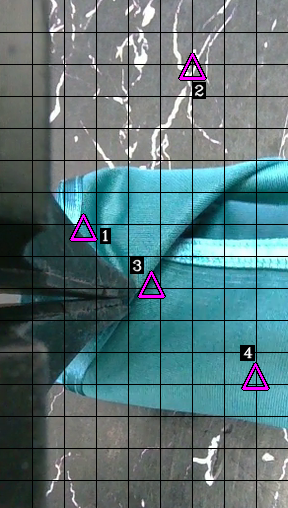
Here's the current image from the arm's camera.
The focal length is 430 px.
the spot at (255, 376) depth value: 11.7 cm
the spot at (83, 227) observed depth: 14.4 cm
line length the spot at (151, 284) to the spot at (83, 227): 3.1 cm
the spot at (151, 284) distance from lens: 13.3 cm
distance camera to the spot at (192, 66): 18.1 cm
